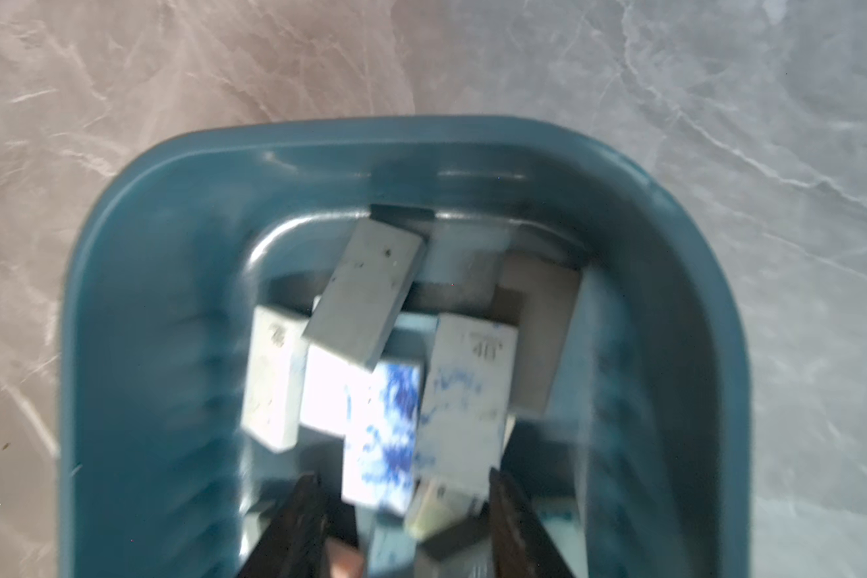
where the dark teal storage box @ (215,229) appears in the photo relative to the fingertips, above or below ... above
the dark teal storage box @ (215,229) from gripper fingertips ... 10 centimeters
